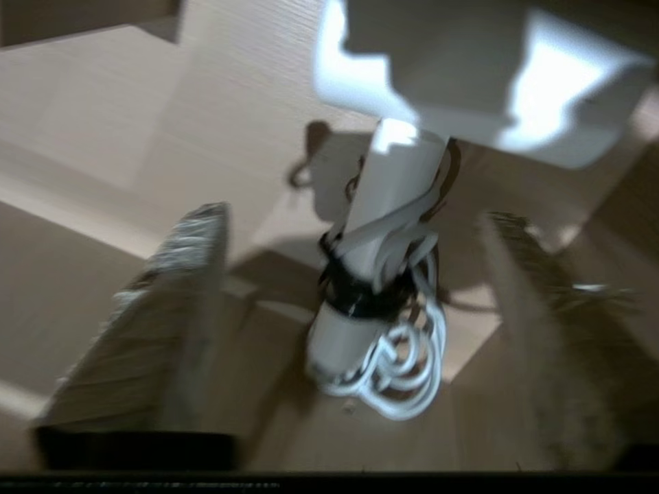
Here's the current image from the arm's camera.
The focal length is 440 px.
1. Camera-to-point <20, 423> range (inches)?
Somewhere near 8.5 in.
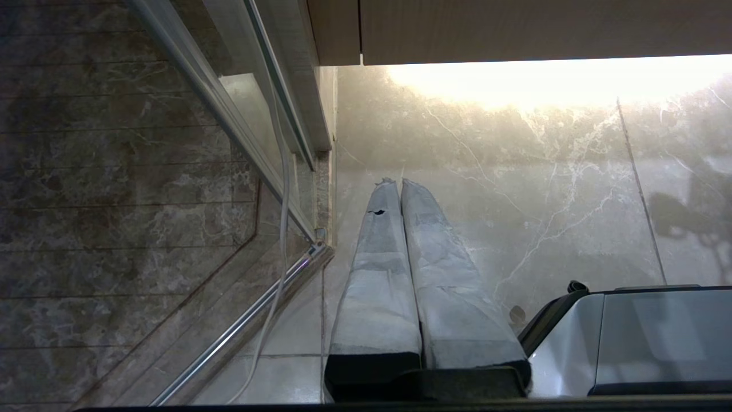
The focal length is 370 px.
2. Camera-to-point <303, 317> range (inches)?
Somewhere near 23.8 in.
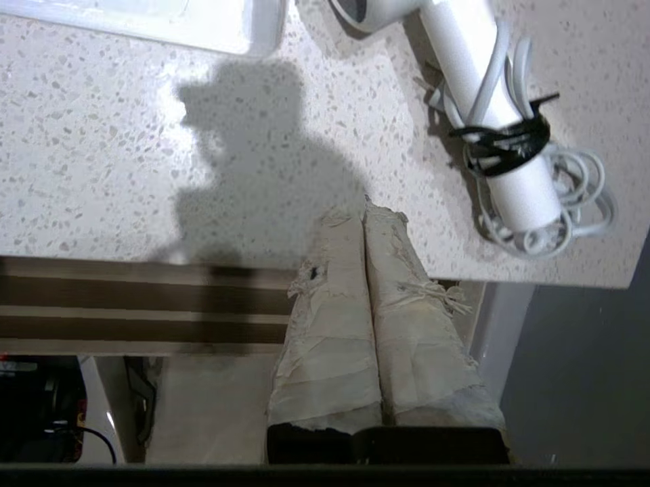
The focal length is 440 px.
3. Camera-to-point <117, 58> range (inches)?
Somewhere near 9.2 in.
